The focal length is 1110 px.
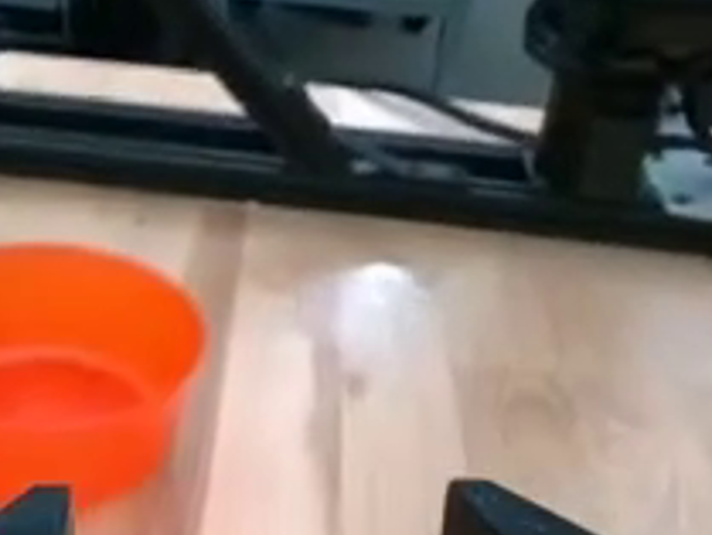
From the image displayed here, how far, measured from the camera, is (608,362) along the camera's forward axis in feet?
1.60

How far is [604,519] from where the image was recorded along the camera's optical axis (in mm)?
397

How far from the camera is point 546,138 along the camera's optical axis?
0.59 m

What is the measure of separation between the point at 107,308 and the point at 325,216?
18.0cm

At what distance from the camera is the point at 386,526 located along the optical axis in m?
0.37

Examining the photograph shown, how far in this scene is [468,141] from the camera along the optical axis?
2.057ft

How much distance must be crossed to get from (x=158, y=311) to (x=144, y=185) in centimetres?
17.6

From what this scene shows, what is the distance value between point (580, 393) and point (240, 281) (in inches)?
6.01

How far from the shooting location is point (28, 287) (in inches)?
16.07

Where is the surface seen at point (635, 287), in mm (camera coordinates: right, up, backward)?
(127, -11, -551)

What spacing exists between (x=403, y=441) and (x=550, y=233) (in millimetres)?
200

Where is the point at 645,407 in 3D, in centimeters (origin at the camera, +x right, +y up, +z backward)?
(11.1, -5.6, -46.1)

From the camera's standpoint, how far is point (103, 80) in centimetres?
68.2

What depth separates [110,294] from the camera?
0.41 m

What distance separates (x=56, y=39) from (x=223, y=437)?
7.623 ft

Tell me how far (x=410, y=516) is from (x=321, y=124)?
240 millimetres

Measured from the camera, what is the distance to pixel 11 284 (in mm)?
405

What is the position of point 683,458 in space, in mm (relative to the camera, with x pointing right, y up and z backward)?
(118, -72, -435)
